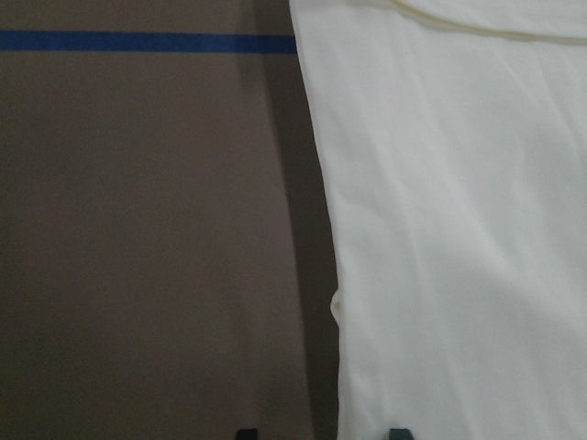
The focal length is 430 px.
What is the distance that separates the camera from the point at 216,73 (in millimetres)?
193

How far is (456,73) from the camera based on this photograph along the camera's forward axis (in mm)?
208

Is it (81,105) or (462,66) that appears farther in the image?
(462,66)

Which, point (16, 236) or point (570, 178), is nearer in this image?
point (16, 236)

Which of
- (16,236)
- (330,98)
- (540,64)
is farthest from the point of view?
(540,64)

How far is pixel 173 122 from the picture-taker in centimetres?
18.3

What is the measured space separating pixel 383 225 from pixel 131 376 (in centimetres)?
11.4

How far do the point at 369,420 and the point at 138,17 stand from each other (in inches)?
7.77

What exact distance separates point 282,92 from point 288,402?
132 mm

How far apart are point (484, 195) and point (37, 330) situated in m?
0.19

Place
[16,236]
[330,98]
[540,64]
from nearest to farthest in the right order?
[16,236] < [330,98] < [540,64]

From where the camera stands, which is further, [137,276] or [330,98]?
[330,98]

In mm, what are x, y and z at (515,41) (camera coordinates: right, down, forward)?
(114, -93, 219)

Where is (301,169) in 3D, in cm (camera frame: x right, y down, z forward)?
(0.3, -2.3, 18.7)

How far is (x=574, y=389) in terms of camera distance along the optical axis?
0.18m

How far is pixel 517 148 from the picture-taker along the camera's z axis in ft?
0.67

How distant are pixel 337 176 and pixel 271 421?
10.0 centimetres

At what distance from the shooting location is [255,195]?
180 millimetres

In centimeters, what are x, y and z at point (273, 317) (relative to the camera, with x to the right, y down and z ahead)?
(-0.8, 3.7, 16.8)

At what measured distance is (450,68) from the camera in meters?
0.21

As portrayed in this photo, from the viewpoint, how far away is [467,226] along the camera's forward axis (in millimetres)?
185

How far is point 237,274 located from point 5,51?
5.40 inches

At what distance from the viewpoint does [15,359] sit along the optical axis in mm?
150
